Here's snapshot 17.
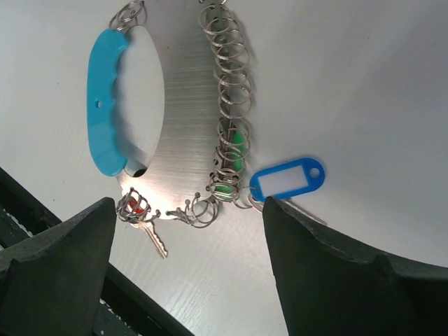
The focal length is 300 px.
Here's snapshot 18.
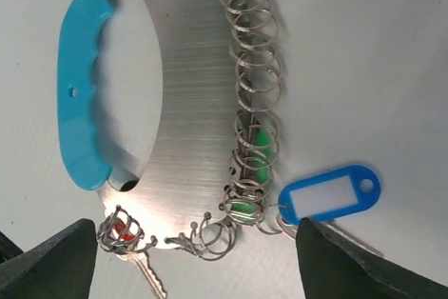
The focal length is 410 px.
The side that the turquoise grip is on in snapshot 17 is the left.
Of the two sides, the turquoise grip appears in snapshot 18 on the left.
